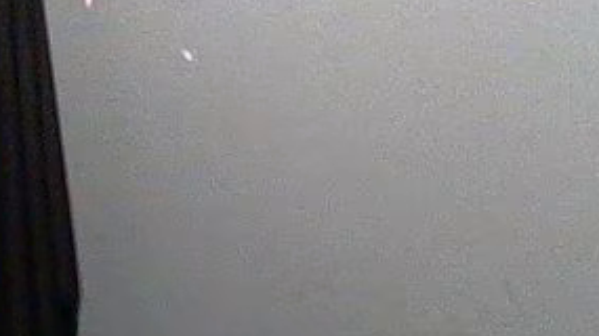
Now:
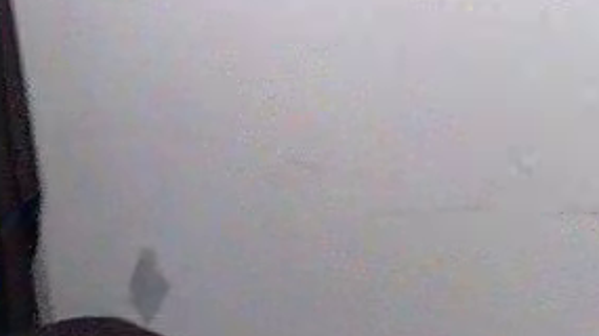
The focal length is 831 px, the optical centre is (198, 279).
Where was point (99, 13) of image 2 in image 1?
[137, 133]
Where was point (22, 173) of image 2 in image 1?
[62, 273]
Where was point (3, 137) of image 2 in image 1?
[45, 240]
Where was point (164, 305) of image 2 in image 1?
out of view
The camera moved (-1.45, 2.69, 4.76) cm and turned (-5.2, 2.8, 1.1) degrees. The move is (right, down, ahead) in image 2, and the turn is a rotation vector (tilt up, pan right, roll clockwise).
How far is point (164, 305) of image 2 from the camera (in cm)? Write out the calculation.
In image 1: out of view, so can't triangulate
Estimated depth ≈ 79.2 cm
